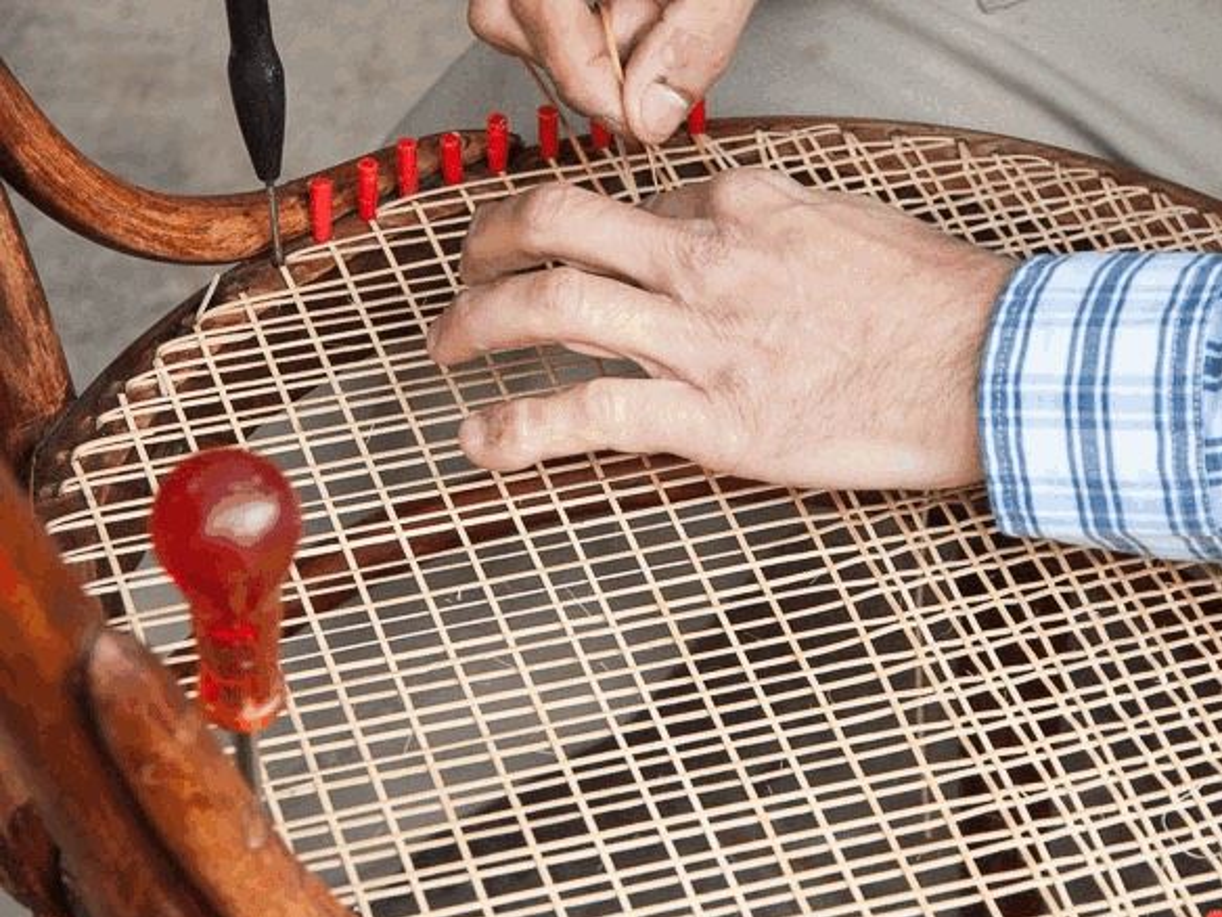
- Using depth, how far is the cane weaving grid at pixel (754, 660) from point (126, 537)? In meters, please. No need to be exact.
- Approximately 0.18 m.
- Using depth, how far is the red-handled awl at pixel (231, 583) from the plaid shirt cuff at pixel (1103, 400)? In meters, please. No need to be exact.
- Approximately 0.29 m.
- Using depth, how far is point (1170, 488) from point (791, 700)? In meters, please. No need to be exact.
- Approximately 0.12 m.
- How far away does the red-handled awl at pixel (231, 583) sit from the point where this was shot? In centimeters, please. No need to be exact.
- The depth is 81 cm.
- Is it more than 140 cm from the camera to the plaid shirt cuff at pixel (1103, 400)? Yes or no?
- no
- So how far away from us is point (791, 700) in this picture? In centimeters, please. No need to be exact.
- It's about 103 cm away.
